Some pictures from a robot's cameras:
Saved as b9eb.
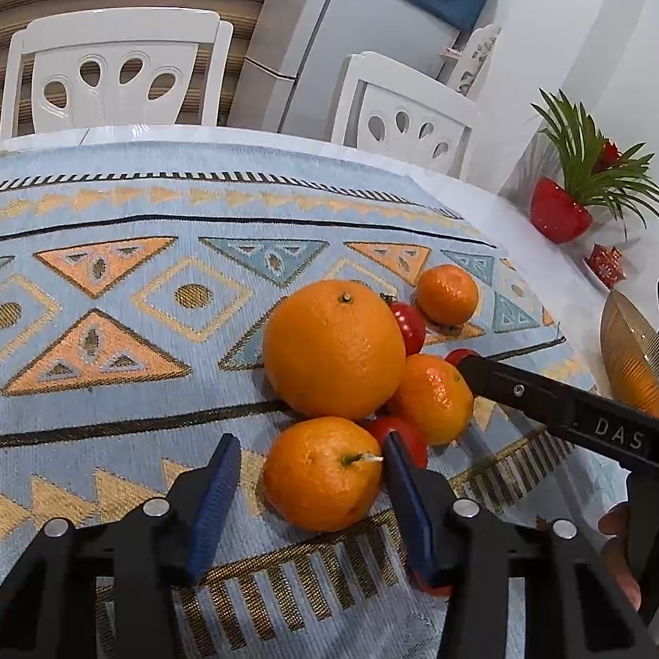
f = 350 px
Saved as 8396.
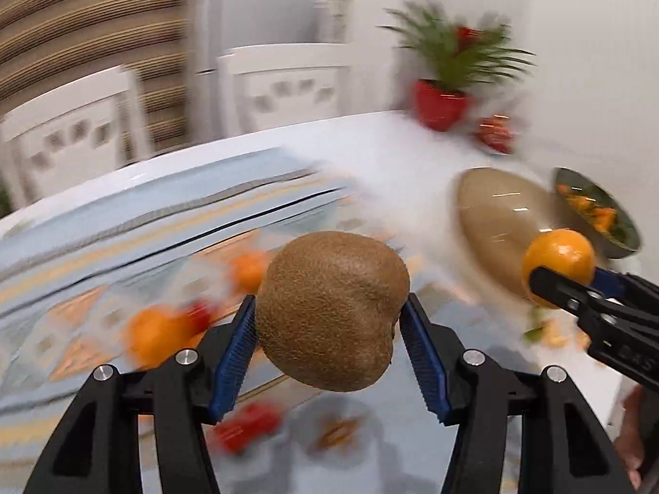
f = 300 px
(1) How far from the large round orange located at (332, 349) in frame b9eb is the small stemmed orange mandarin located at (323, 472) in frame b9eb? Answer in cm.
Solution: Just about 4.2 cm.
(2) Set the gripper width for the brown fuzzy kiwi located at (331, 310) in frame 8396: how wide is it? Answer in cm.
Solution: Best guess: 5.0 cm.
